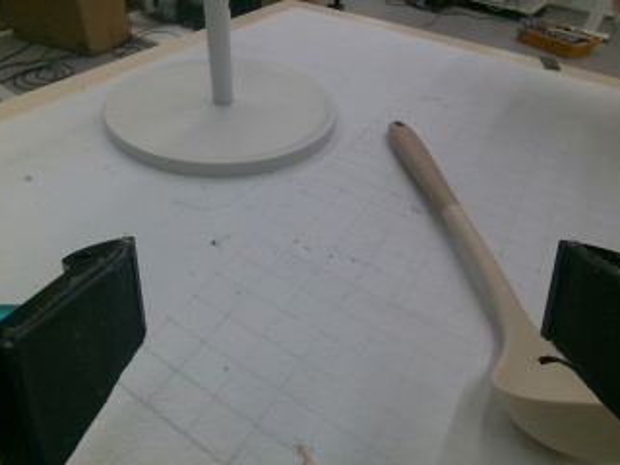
1. Where in the image do you see the ladle, and how far from the camera (in cm)?
column 491, row 276, 24.9 cm
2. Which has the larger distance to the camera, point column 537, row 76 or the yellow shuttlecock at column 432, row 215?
not visible
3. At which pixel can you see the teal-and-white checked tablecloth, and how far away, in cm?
not in frame
4. Point column 442, row 86 from point column 491, row 103, distance?
5.8 cm
5. 20 cm: is point column 276, row 99 farther than that from the camera? (yes/no)
yes
